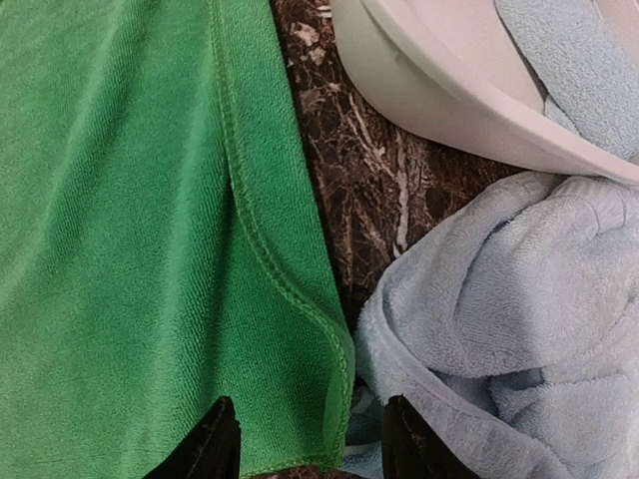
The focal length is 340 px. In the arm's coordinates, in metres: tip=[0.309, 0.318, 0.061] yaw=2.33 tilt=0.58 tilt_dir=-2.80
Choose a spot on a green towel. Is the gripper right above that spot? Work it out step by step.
Green towel: pixel (167, 284)
Spot straight below the gripper: (284, 370)
Error right in the image ≈ -0.048 m
Error up in the image ≈ 0.037 m
Image right, in the arm's axes = (cos(yaw), sin(yaw)) = (cos(2.33), sin(2.33)) = (-0.688, 0.725)
Image up, in the arm's axes = (-sin(yaw), cos(yaw)) = (-0.725, -0.688)
Move = error right * image right + error up * image up = -0.048 * (-0.688, 0.725) + 0.037 * (-0.725, -0.688) = (0.006, -0.060) m
Target = tip + move = (0.309, 0.318) + (0.006, -0.060) = (0.315, 0.258) m
Distance to move = sqrt(0.006^2 + (-0.060)^2) = 0.060 m
Lined up (within 0.02 m)? 0.060 >= 0.02, so no
